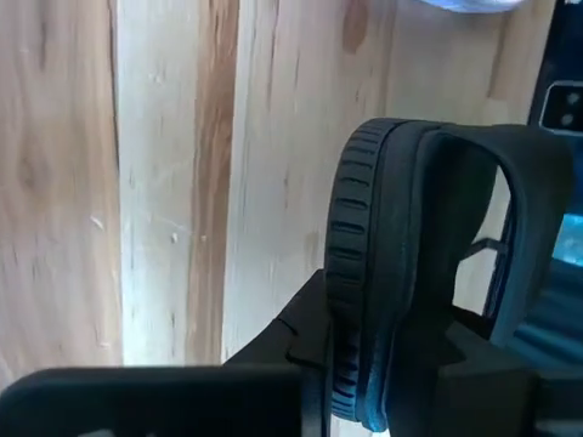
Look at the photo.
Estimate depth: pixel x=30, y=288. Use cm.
13.1 cm
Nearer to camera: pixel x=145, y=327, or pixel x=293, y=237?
Pixel x=145, y=327
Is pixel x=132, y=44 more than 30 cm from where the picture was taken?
No
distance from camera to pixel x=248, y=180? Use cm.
17.2 cm
